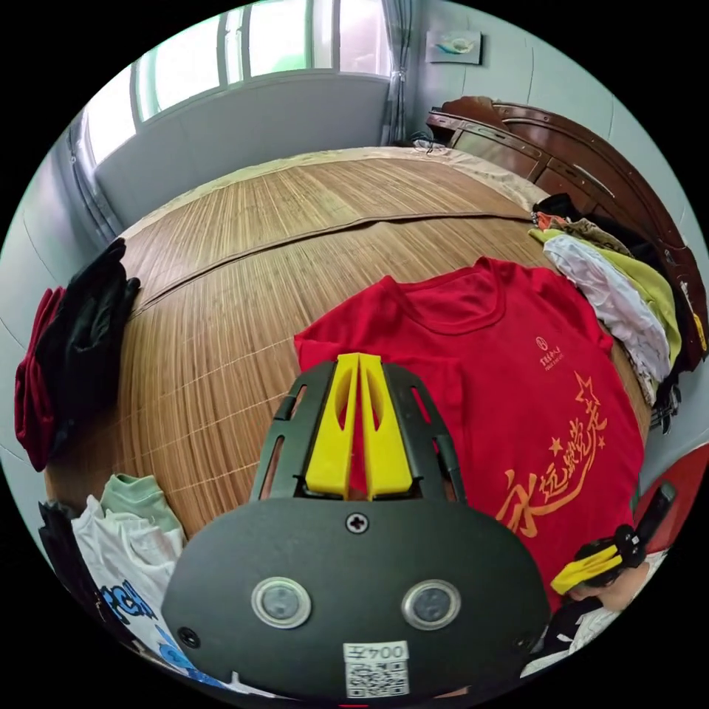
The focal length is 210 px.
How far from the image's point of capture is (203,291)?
10.74 inches

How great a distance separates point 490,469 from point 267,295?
1.138 ft

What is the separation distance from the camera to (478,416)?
0.199 metres

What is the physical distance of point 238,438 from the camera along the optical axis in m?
0.184

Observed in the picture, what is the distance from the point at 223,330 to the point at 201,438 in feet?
0.453

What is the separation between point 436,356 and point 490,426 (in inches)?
3.97

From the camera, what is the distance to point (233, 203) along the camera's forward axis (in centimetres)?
44.5

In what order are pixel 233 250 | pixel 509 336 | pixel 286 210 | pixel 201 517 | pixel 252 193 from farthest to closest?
pixel 252 193 → pixel 286 210 → pixel 233 250 → pixel 509 336 → pixel 201 517

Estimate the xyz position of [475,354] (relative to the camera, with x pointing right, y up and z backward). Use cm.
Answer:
(14.4, 0.8, -23.2)

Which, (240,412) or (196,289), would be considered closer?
(240,412)

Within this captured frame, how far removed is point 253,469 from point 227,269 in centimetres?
31.1

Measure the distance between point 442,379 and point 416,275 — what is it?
0.170m

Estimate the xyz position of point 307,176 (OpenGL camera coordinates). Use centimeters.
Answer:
(-16.6, 61.5, -52.5)

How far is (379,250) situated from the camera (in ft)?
1.042

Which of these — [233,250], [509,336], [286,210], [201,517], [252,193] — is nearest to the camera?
[201,517]

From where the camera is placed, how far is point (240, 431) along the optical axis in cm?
18.7

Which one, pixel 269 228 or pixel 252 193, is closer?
pixel 269 228

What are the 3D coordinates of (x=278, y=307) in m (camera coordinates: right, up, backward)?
(-0.104, 0.070, -0.258)

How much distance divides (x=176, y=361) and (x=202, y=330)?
5.7 cm

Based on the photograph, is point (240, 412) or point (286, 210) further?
point (286, 210)

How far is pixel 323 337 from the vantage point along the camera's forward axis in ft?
0.765

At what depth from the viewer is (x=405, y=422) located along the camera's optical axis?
0.081 metres

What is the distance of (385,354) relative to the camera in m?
0.224
